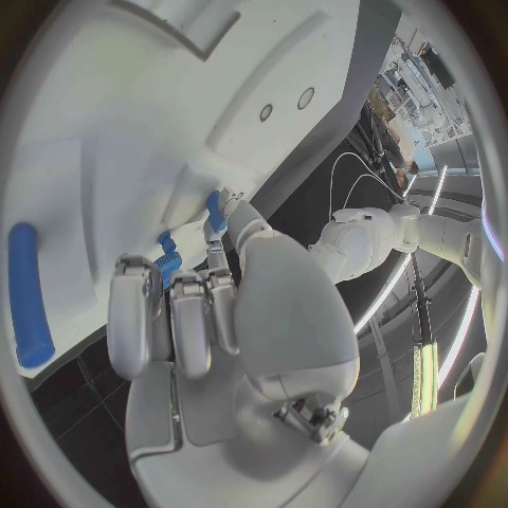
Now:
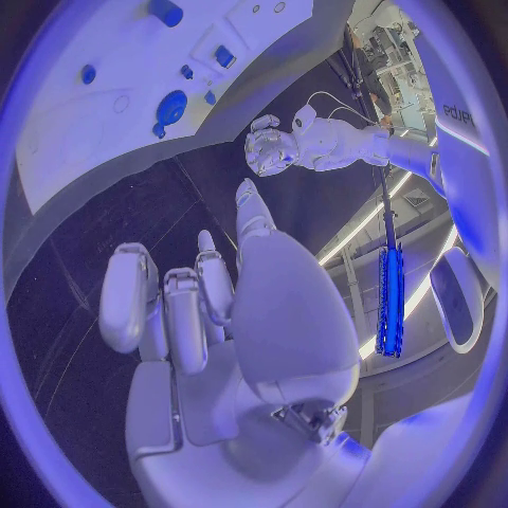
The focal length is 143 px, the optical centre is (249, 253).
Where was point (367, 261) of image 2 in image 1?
[397, 326]
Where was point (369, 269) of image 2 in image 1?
[399, 333]
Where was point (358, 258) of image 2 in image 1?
[386, 324]
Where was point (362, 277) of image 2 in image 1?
[392, 344]
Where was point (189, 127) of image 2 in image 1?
[197, 258]
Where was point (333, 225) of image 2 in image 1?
[360, 307]
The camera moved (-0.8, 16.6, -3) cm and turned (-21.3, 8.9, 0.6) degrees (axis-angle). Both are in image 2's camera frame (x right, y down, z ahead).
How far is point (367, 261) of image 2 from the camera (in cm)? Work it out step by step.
Same point in image 1: (397, 326)
Lens distortion: too large to triangulate
Depth: about 248.2 cm
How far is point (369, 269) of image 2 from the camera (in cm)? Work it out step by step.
Same point in image 1: (399, 333)
Lens distortion: too large to triangulate
Depth: about 236.3 cm
